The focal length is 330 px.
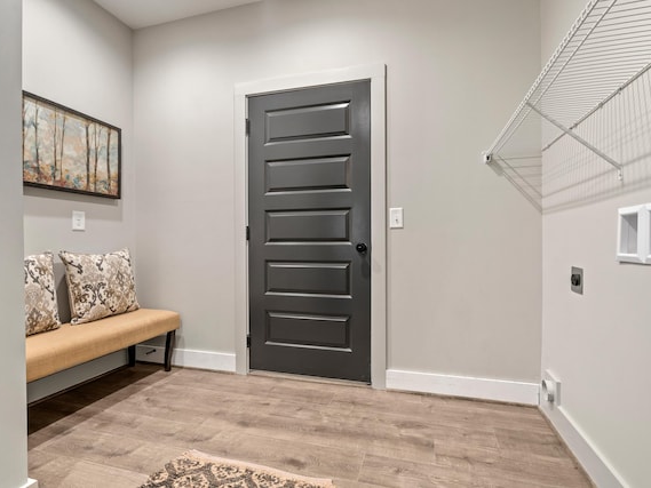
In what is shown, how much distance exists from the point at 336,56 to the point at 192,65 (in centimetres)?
117

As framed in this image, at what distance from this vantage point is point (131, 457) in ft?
4.88

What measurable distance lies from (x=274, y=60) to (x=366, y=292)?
1774mm

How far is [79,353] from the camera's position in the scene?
1.83m

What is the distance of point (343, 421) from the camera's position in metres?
1.74

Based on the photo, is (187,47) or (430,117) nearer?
(430,117)

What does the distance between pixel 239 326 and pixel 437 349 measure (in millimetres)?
1405

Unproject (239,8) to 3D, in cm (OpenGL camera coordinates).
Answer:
(-63, 174, -244)

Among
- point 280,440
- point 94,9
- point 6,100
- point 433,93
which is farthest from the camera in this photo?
point 94,9

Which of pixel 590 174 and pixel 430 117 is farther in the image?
pixel 430 117

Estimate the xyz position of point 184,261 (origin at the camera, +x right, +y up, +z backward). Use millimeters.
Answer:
(-1105, -136, -2629)

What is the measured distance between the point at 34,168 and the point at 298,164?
1.58m

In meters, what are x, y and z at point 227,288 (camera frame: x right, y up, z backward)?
(-0.74, -0.34, -2.51)

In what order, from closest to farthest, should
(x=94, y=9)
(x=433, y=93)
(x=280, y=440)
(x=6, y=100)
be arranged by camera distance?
(x=6, y=100)
(x=280, y=440)
(x=433, y=93)
(x=94, y=9)

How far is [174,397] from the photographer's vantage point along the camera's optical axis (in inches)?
81.9

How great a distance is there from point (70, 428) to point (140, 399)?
1.16ft

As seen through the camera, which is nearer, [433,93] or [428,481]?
[428,481]

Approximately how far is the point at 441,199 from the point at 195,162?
1.86 metres

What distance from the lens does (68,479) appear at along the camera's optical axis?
1369 millimetres

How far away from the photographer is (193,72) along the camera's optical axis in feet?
8.47

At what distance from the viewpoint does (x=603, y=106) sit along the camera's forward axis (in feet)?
3.98

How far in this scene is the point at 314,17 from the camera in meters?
2.25

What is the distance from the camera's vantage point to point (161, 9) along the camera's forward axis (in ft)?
8.18
